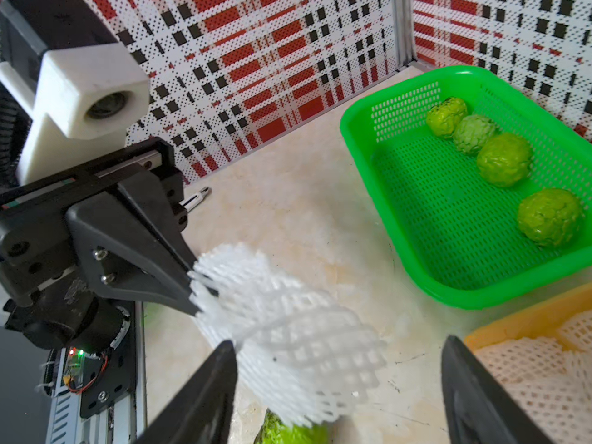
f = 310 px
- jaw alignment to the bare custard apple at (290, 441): 40 millimetres to the left / 235 millimetres down
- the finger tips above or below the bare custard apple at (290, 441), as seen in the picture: above
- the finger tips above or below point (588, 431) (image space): above
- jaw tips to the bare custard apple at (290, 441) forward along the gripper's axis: 91 millimetres
